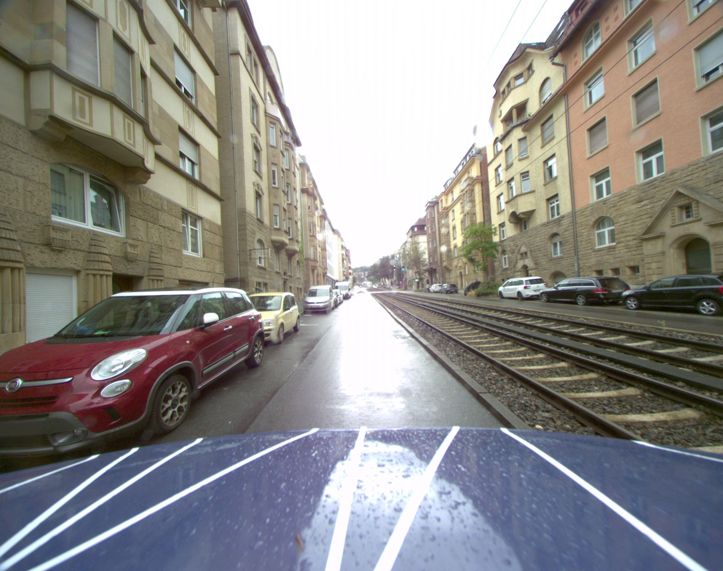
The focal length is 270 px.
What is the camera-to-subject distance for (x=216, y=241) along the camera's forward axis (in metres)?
13.0

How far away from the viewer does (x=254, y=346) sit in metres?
5.68

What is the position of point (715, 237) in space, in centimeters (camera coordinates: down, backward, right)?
(-214, -1218, 1592)

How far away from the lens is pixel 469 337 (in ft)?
28.9

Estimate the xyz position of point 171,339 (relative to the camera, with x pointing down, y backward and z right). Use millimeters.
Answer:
(671, -3425, -2370)

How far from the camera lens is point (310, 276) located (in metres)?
35.9

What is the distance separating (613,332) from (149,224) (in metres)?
14.7

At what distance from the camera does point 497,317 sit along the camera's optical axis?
41.8ft

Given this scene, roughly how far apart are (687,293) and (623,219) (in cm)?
935

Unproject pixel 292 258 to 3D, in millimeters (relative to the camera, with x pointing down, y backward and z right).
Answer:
(-2565, -26666, -6731)

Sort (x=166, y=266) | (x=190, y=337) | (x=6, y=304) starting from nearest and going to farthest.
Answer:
(x=190, y=337)
(x=6, y=304)
(x=166, y=266)

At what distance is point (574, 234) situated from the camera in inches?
815

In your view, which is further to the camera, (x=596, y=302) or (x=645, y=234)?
(x=645, y=234)

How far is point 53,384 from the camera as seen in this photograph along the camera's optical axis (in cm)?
245

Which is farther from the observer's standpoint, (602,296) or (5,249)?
(602,296)

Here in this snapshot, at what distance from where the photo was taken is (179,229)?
10.4m

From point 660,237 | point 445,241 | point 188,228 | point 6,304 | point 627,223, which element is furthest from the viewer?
point 445,241

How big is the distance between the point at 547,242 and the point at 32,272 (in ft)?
96.3

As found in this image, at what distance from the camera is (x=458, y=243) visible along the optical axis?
4589 centimetres

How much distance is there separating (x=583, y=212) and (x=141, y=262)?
25.9 m

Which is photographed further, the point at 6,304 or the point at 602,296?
the point at 602,296

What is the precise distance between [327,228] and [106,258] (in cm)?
4962

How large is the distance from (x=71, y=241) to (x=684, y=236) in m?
24.0
